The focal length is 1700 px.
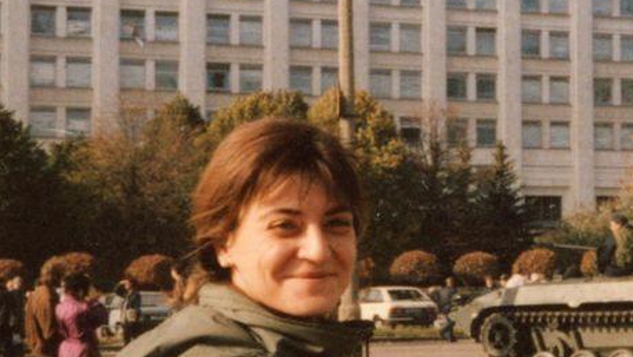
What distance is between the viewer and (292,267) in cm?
312

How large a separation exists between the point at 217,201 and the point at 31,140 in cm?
7459

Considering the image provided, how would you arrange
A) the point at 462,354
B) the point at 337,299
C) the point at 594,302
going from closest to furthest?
the point at 337,299
the point at 594,302
the point at 462,354

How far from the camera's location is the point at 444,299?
54326 millimetres

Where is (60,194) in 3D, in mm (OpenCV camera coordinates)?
(-11049, 681, 73906)

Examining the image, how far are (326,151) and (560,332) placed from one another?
20.4m

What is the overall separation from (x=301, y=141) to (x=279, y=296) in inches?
11.4

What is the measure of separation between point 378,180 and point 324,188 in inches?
3020

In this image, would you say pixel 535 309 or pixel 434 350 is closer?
pixel 535 309

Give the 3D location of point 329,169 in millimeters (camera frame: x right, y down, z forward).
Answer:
(25, -17, 3180)

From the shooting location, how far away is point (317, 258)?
3.12 meters

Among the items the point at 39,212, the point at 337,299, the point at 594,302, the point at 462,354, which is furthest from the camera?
the point at 39,212

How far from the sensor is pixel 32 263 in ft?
244

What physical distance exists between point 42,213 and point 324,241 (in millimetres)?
70521

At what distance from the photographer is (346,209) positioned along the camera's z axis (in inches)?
127

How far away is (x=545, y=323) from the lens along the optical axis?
23412 mm

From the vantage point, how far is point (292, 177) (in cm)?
314

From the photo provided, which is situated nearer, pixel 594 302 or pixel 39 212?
pixel 594 302

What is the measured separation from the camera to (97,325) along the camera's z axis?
14697mm

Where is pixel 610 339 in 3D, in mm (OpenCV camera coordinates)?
(3918, 2150, 22602)

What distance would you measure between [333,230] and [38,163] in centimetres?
7175

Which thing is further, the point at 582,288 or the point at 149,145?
the point at 149,145

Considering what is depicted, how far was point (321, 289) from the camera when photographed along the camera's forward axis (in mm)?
3117
